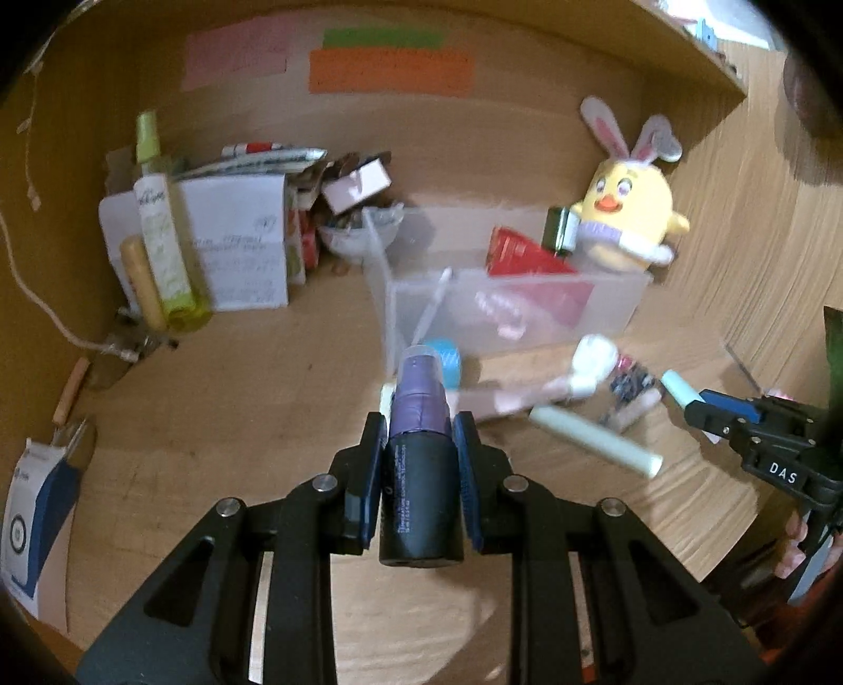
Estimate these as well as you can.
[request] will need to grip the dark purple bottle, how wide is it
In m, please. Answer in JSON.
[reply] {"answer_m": 0.023}
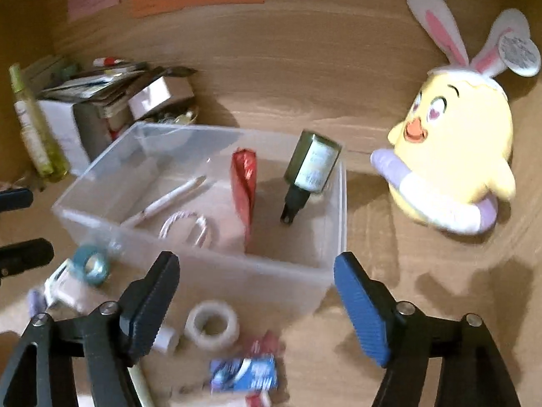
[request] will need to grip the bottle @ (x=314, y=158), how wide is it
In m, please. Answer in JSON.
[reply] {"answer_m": 0.039}
